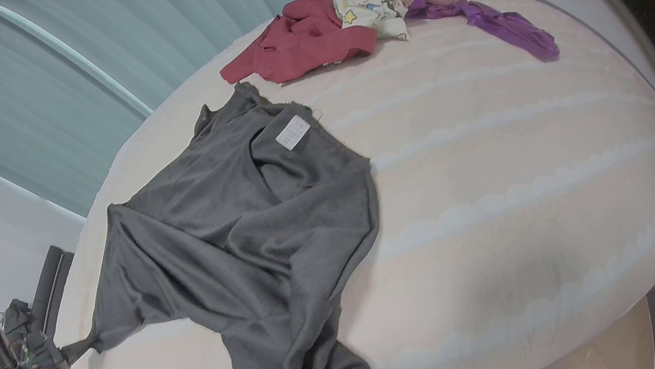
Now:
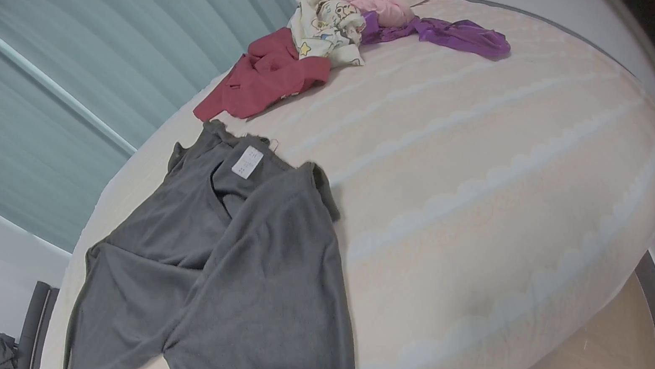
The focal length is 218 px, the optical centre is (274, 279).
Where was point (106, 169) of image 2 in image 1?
[121, 131]
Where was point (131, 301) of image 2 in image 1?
[158, 268]
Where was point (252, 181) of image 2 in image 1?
[297, 152]
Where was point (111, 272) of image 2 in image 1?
[133, 238]
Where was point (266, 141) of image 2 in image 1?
[309, 110]
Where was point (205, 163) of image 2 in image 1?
[237, 129]
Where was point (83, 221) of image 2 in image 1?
[98, 183]
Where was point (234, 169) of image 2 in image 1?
[278, 139]
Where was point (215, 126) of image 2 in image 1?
[248, 89]
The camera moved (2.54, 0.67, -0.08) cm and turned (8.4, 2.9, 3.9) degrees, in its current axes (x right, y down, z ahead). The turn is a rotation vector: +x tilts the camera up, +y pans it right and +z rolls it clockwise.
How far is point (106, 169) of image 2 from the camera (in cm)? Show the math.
Match in image 1: (121, 131)
Lens distortion: too large to triangulate
Depth by eye ≈ 138.5 cm
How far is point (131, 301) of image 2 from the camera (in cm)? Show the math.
Match in image 1: (158, 268)
Lens distortion: too large to triangulate
Depth by eye ≈ 26.6 cm
